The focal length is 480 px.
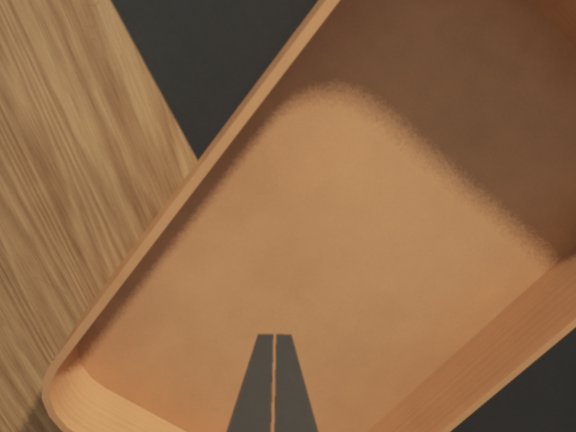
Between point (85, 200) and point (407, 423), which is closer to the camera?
point (85, 200)

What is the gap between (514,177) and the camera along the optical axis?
0.211 meters

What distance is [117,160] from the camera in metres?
0.206

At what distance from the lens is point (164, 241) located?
218mm

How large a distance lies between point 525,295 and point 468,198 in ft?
0.195

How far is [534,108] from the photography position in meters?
0.200

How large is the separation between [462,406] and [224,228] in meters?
0.137

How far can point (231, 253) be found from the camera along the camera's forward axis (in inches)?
8.71

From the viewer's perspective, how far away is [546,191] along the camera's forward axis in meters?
0.214

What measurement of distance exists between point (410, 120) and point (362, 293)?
0.084 meters

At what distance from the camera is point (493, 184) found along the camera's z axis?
0.696 feet

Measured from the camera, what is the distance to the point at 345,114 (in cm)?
19.9

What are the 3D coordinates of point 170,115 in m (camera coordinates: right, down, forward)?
(-0.049, -0.041, 0.200)

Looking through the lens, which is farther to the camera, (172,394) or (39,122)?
(172,394)

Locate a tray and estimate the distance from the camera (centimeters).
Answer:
[366,226], 21.8 centimeters

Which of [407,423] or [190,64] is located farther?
[407,423]

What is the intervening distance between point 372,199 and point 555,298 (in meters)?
0.094

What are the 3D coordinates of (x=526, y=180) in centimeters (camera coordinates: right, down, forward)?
(10.5, -1.6, 21.2)
